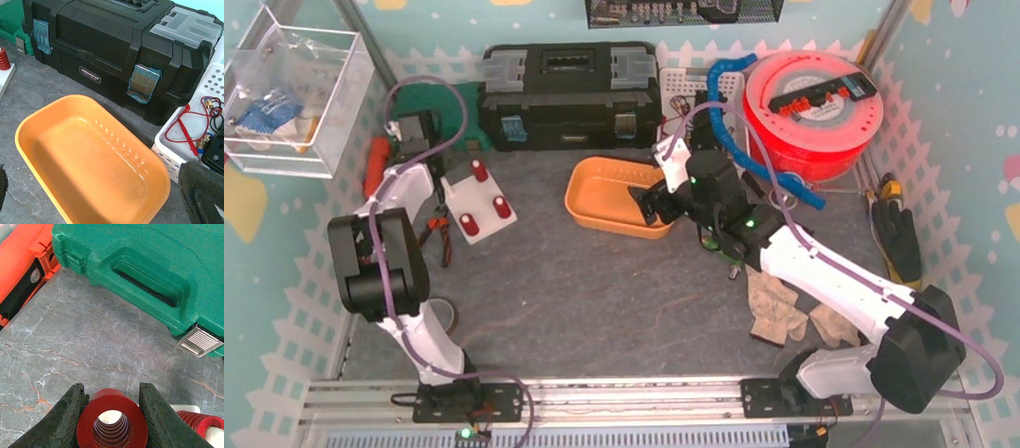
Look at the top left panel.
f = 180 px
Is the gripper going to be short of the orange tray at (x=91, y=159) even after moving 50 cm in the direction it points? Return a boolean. False
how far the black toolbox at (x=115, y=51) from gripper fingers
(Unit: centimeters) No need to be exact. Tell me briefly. Distance from the claw tips to the black toolbox at (x=115, y=51) is estimated at 27 cm.
